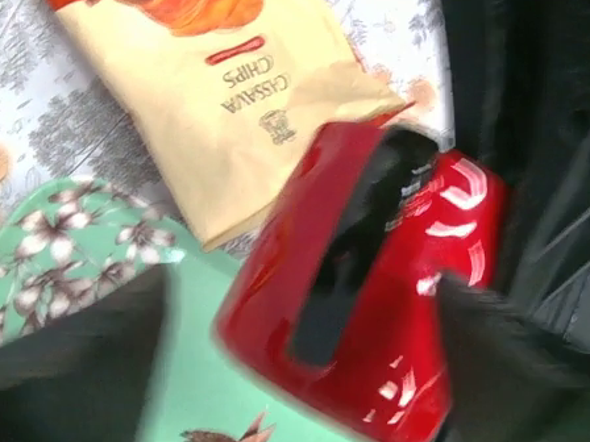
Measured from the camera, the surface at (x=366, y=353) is 15.1 centimeters away.
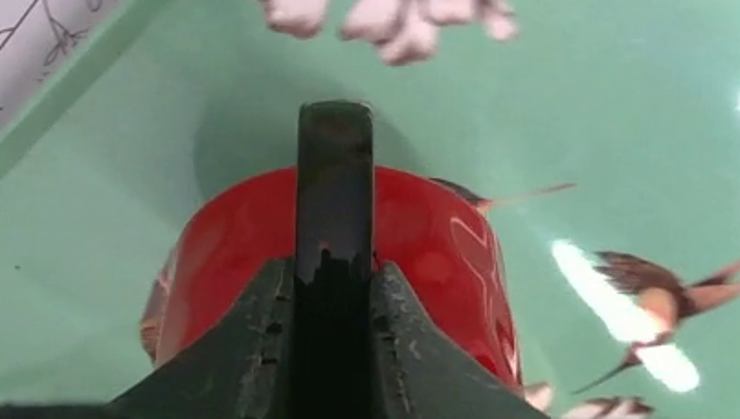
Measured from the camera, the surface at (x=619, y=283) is 27.5 centimeters away.
